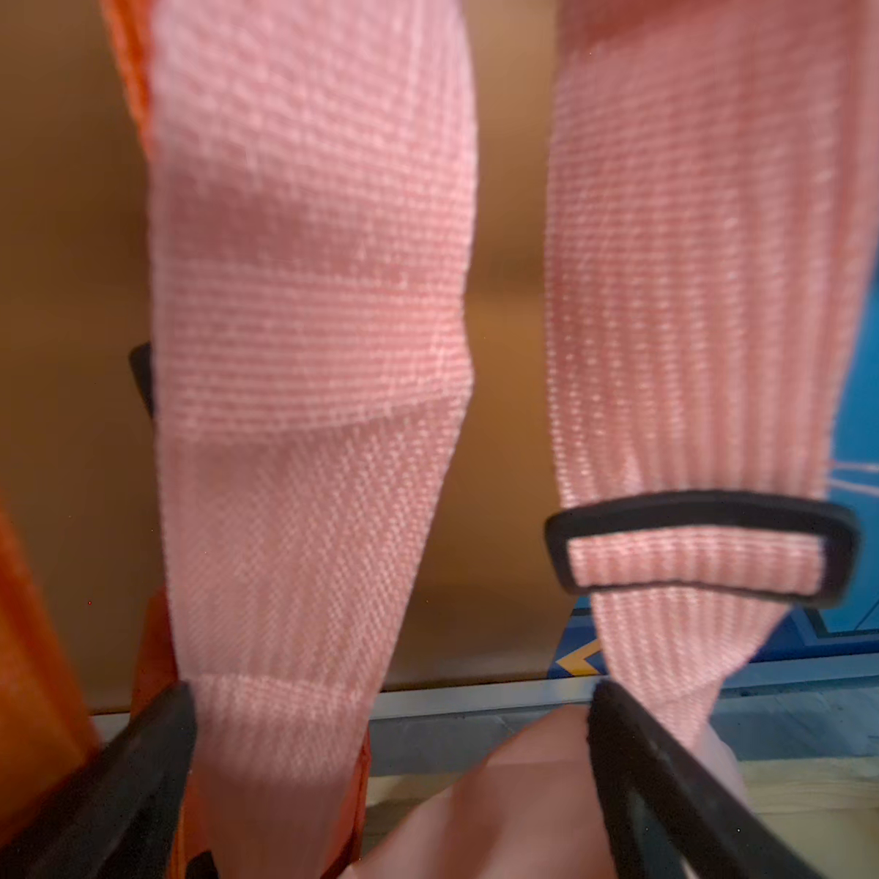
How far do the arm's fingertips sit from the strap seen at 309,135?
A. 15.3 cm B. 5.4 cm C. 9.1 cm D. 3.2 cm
C.
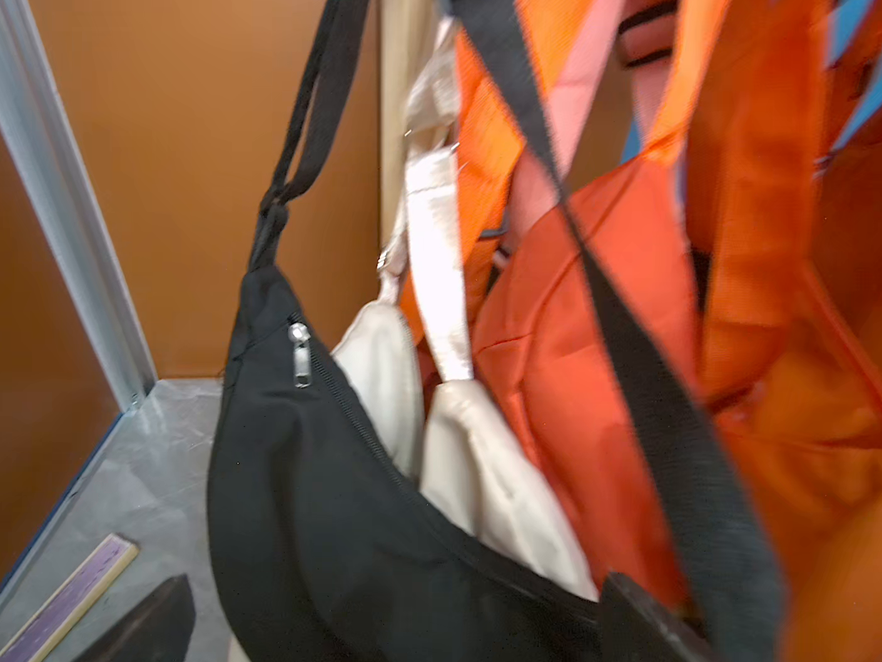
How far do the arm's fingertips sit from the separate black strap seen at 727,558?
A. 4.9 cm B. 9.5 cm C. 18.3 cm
B.
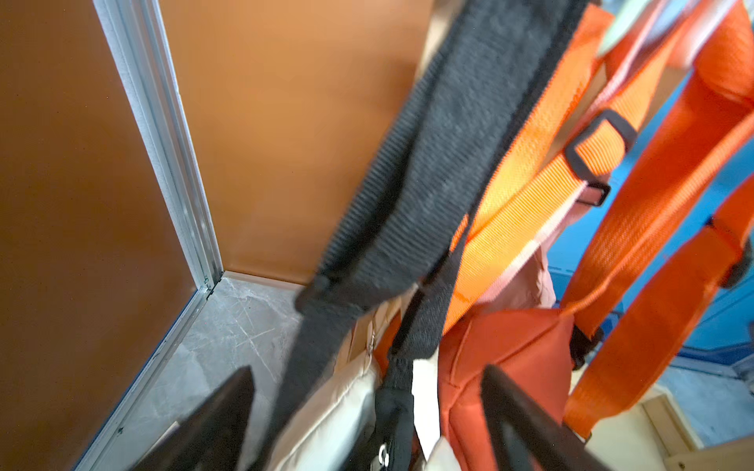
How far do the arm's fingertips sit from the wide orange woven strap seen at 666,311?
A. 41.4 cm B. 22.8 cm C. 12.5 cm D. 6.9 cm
B.
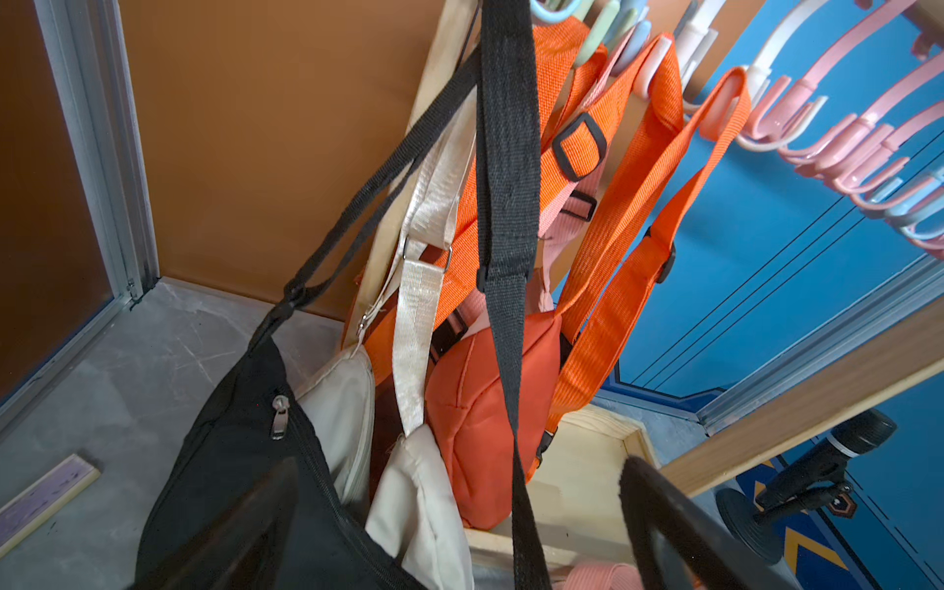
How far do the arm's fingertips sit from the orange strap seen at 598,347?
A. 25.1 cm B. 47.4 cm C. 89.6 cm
A.
